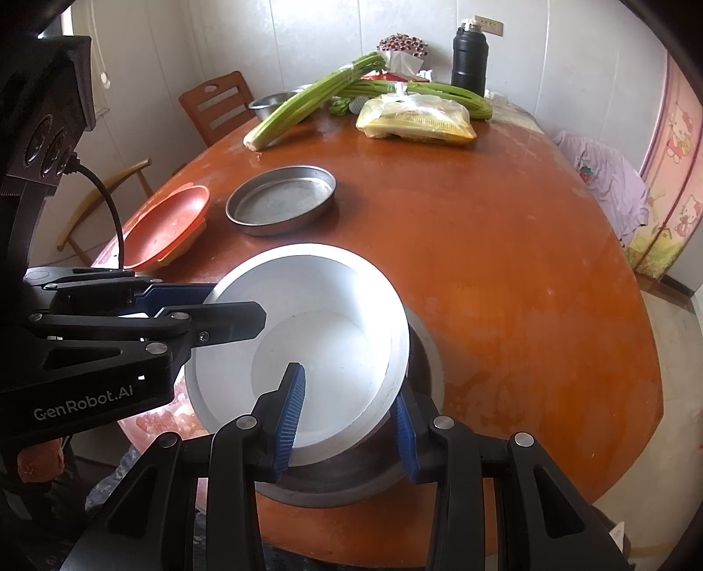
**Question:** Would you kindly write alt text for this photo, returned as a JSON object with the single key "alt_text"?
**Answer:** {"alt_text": "Black robotic grippers at a white bowl on a reddish-brown wooden table, with metal pans, green stalks and a dark bottle further back."}

**Question:** Depth reading at the steel plate @ (x=282, y=199) (cm)? Use a full sentence.
**Answer:** The z-distance from the camera to the steel plate @ (x=282, y=199) is 32.8 centimeters.

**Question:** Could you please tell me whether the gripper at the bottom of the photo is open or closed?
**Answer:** Open, with its fingers apart.

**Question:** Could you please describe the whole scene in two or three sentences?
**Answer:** A glossy reddish-brown wooden table holds several round bowls and pans, including a white bowl in the foreground, a shallow metal pan and an orange-red dish. Towards the far end are long green stalks that look like celery, a plastic bag with yellowish contents and a dark bottle. Black gripper parts extend into the view from the left and the bottom, and wooden chairs stand beside the table near a pale wall.

